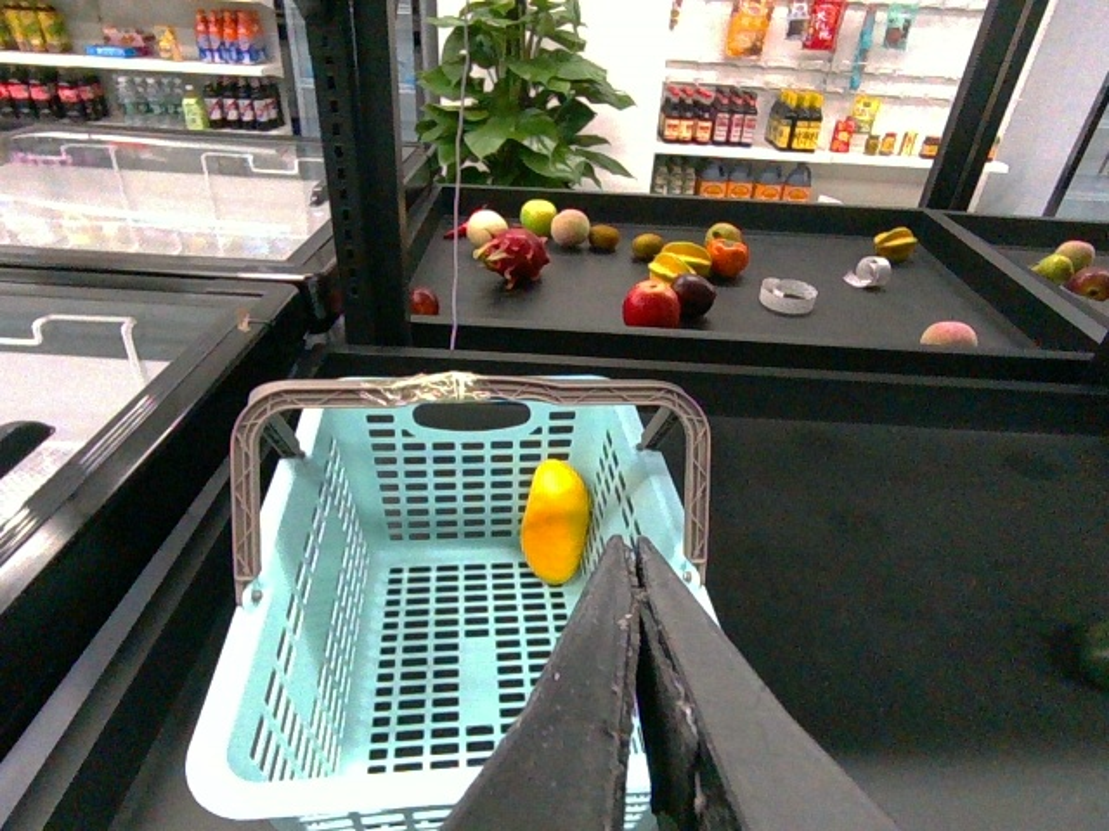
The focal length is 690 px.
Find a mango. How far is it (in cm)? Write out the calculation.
Location: (557, 518)
Opposite edges: (542, 580), (569, 466)
Apparent span = √((569 − 542)² + (580 − 466)²) = 117 px
Actual span ≈ 11.9 cm
Depth = focal length × actual span ÷ apparent span = 690 × 11.9 ÷ 117 = 70.2 cm
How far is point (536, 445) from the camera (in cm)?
69.3
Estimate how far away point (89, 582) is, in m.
0.510
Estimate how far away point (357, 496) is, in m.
0.671
